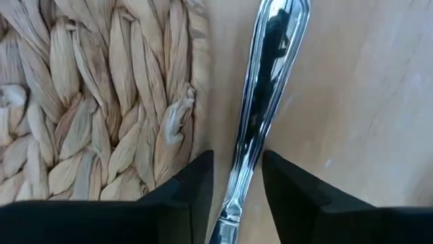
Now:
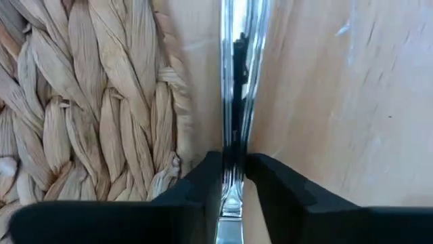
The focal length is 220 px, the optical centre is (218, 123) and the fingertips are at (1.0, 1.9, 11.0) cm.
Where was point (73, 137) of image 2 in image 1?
[81, 65]
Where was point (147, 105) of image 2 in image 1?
[160, 26]
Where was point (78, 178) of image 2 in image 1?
[88, 110]
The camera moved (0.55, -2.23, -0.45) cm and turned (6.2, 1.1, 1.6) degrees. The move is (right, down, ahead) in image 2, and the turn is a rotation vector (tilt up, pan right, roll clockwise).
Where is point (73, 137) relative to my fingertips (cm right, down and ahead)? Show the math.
Match in image 1: (81, 65)
Lens distortion: small
Corrected for the turn = (81, 65) rotated by (-6.2, -1.1, -1.6) degrees = (77, 93)
Shift in y = 93 − 137 = -44 px
Pixels from centre = 93 − 123 = -30 px
Depth = (focal length × move down − pixels from centre × move ahead) / shift = (220 × (-2.23) − (-30) × (-0.45)) / (-44) = (-490.6 − 13.5) / (-44) = -504.1 / (-44) = 11.5 cm
Right of the camera = (x − centre x) × depth / focal length = (73 − 218) × 11.5 / 220 = -7.6 cm
Down from the camera = (y − centre y) × depth / focal length = (137 − 123) × 11.5 / 220 = 0.7 cm
From the fingertips = (right, down, depth) − fingertips = (-7.6, 0.7, 11.5) − (1.0, 1.9, 11.0) = (-8.6, -1.2, 0.5) cm
Is that point where the fingertips would close? no
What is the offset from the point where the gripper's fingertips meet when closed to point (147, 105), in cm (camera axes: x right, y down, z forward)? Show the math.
Match in image 1: (160, 26)
Lens distortion: small
Corrected for the turn = (160, 26) rotated by (-6.2, -1.1, -1.6) degrees = (156, 54)
Shift in y = 54 − 105 = -51 px
Pixels from centre = 54 − 123 = -69 px
Depth = (focal length × move down − pixels from centre × move ahead) / shift = (220 × (-2.23) − (-69) × (-0.45)) / (-51) = (-490.6 − 31.05) / (-51) = -521.65 / (-51) = 10.2 cm
Right of the camera = (x − centre x) × depth / focal length = (147 − 218) × 10.2 / 220 = -3.3 cm
Down from the camera = (y − centre y) × depth / focal length = (105 − 123) × 10.2 / 220 = -0.8 cm
From the fingertips = (right, down, depth) − fingertips = (-3.3, -0.8, 10.2) − (1.0, 1.9, 11.0) = (-4.3, -2.7, -0.8) cm
Is that point where the fingertips would close? no
